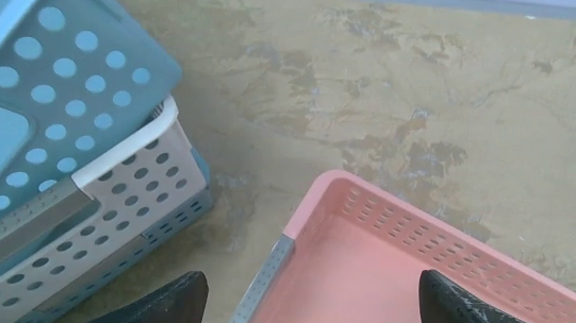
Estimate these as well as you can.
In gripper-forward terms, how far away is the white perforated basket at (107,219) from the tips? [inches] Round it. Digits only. 3
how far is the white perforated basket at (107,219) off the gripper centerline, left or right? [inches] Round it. left 5
